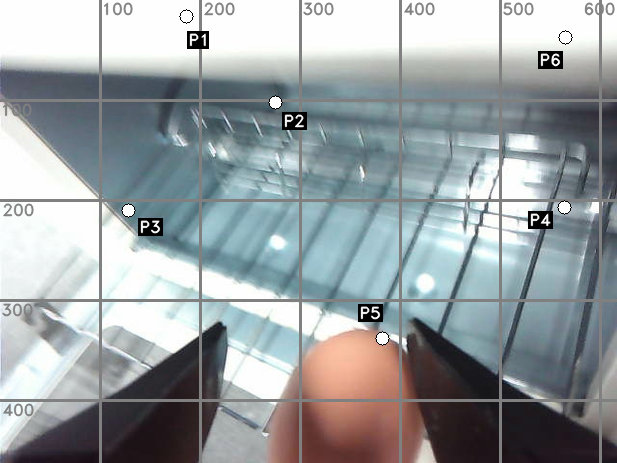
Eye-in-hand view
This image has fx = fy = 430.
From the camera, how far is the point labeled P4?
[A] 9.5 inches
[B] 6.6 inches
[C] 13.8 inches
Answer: A
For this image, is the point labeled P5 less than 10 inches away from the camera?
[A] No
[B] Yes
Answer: B
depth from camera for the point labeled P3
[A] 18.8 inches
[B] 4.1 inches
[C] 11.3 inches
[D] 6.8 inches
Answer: C
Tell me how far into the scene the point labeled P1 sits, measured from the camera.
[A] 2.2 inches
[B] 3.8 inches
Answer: B
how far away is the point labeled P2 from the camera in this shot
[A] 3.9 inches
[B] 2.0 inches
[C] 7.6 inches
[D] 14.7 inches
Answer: D
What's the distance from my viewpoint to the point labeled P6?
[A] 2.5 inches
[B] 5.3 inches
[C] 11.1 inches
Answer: A
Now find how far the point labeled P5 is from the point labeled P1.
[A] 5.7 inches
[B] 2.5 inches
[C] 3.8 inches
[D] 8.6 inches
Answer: C
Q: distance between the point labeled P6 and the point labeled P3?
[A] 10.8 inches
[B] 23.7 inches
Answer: A
